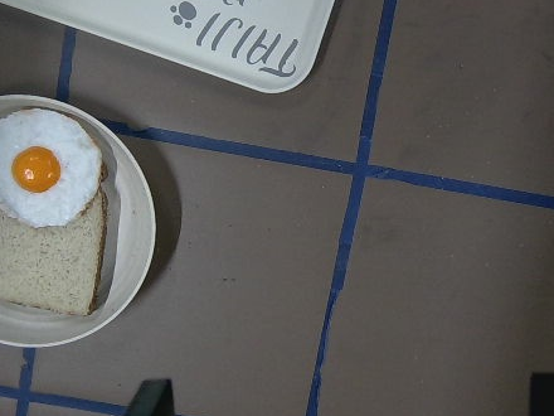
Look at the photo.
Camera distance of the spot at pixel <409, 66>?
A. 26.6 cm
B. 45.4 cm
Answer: B
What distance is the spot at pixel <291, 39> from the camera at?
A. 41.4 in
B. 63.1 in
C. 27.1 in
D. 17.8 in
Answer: D
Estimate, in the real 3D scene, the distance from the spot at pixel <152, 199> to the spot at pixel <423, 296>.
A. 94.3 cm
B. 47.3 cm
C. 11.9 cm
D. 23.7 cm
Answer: D
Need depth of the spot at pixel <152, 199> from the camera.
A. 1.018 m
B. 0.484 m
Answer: B
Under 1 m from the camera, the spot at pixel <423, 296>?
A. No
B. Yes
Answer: B
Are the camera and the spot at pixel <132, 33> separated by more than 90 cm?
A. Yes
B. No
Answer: B
